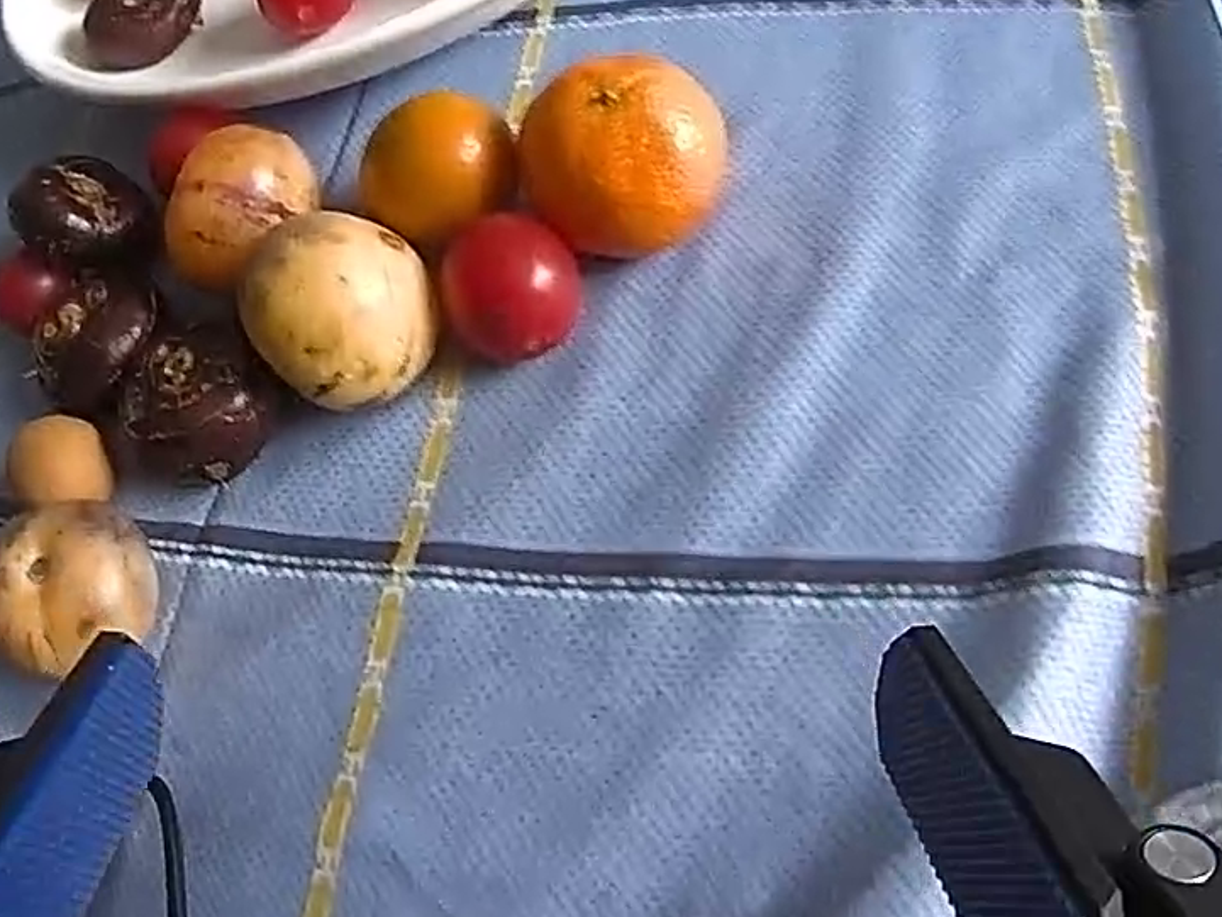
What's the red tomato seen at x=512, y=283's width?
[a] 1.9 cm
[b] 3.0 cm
[b]
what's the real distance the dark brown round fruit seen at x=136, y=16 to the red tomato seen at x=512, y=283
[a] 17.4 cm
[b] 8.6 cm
[a]
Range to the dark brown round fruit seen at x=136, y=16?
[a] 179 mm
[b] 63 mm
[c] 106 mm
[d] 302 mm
[d]
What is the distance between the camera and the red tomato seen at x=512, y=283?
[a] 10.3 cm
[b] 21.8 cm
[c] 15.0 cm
[b]
